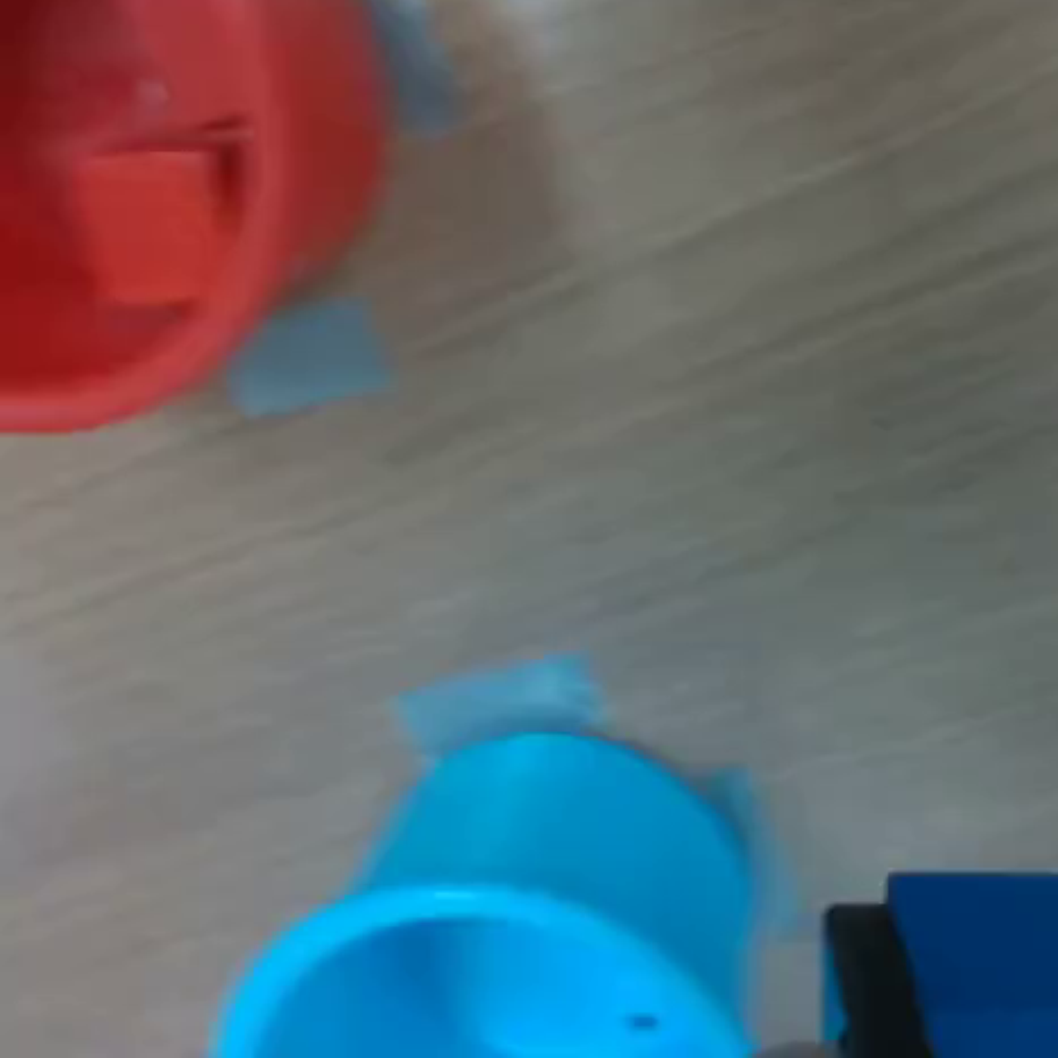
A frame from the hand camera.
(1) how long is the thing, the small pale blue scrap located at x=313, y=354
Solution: 3.2cm
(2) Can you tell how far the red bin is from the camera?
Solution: 25.2cm
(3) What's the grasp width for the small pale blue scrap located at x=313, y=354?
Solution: 2.0cm
